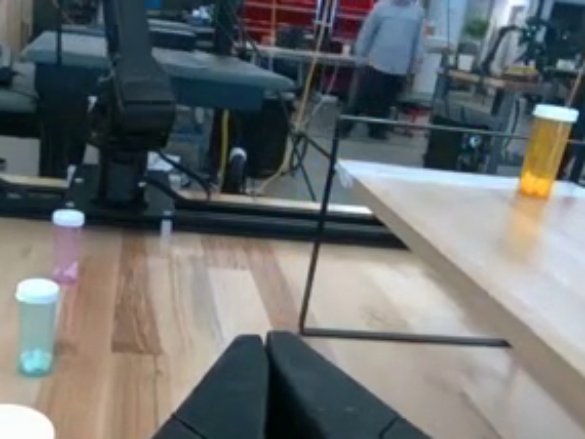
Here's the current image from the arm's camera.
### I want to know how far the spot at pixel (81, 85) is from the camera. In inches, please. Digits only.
41.1

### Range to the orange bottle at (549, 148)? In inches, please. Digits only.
19.1

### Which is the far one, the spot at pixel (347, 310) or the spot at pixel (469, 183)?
spot at pixel (347, 310)

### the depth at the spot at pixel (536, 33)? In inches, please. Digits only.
169.4

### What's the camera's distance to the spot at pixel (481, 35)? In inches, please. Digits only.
176.5

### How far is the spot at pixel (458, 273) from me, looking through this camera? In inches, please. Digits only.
12.5

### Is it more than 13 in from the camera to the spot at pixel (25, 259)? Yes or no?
yes

